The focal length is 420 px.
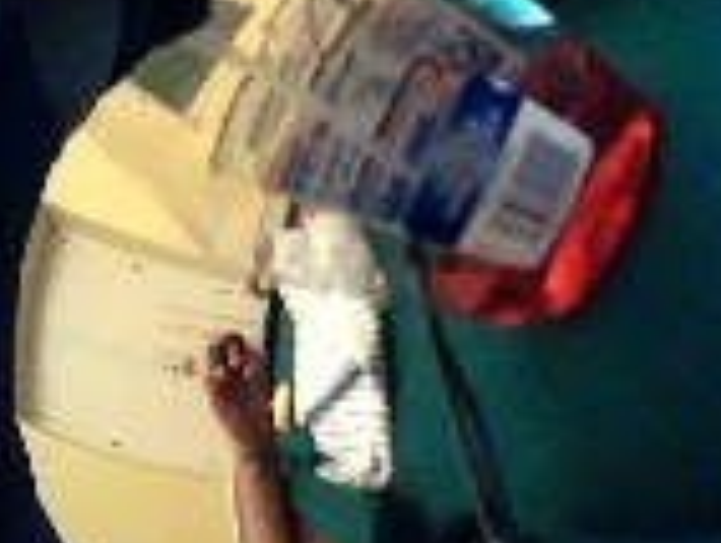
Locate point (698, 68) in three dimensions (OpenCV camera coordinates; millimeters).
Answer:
(119, -78, 105)

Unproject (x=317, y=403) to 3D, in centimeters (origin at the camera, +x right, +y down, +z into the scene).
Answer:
(-4.6, 11.6, 37.8)

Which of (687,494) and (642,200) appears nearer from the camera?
(687,494)

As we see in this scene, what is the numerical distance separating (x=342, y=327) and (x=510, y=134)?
0.262 m

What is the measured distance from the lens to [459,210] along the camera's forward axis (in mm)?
105

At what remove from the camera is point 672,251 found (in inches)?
4.27

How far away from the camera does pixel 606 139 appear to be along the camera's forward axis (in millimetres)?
106

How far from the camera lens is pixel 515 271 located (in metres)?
0.120

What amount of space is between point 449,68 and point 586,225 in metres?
0.068

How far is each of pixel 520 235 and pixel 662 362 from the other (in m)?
0.064

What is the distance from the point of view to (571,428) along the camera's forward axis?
0.455 feet

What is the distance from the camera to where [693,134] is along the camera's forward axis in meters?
0.105

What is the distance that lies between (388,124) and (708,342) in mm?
110

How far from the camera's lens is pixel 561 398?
14.7 centimetres

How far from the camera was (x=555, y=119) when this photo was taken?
0.100 metres

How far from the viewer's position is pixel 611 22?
159mm

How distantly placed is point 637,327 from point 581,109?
0.077 meters

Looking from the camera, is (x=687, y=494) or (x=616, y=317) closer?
(x=687, y=494)

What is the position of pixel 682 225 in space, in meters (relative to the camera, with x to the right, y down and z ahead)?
(0.103, -0.013, 0.106)

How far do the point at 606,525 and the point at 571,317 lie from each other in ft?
0.273

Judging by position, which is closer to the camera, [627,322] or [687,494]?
[687,494]
